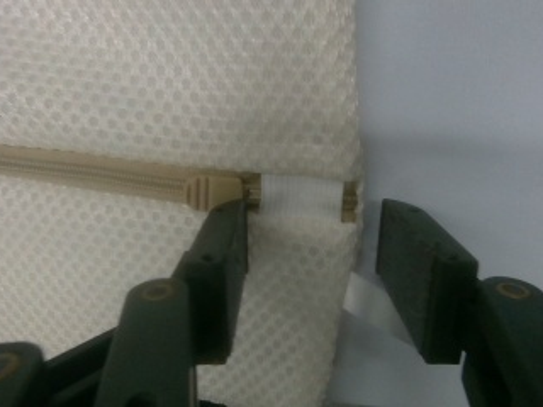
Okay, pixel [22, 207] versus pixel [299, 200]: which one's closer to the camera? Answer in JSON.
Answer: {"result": "pixel [299, 200]"}
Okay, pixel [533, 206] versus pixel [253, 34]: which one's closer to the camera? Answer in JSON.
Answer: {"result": "pixel [253, 34]"}
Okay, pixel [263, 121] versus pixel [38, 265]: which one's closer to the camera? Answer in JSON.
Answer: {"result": "pixel [263, 121]"}
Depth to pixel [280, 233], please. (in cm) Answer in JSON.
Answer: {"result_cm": 11.9}
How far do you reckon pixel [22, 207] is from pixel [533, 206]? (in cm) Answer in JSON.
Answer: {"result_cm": 18.5}
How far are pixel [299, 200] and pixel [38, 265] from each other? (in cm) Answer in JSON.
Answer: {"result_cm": 11.6}
